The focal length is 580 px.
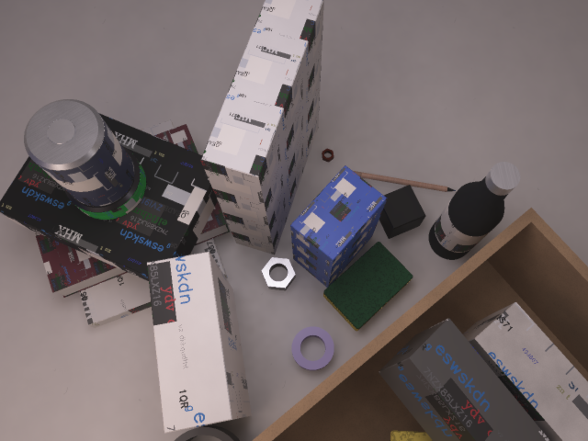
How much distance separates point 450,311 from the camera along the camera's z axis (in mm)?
751

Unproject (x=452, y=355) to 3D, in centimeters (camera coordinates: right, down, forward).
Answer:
(16.3, 13.8, 58.4)

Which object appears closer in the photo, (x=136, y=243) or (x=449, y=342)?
(x=449, y=342)

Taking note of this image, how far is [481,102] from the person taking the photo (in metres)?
0.848

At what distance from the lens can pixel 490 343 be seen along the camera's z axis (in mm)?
599

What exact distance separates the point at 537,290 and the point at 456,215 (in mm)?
159

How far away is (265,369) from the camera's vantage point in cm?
73.7

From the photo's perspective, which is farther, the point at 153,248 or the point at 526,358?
the point at 153,248

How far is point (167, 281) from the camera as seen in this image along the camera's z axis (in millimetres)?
571

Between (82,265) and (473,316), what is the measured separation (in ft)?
1.644

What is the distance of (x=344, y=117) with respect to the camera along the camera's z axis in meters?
0.844

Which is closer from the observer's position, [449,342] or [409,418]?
[449,342]

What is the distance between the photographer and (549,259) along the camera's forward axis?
629 millimetres

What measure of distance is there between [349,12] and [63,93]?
1.463ft

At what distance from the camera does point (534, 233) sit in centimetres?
62.3

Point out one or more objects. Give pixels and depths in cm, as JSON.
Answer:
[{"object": "bottle", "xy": [473, 212], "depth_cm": 62.6}, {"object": "box", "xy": [197, 343], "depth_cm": 55.3}]

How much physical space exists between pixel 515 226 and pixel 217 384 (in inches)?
13.79

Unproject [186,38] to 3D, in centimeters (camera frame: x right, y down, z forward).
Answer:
(-16.2, -27.7, 88.9)
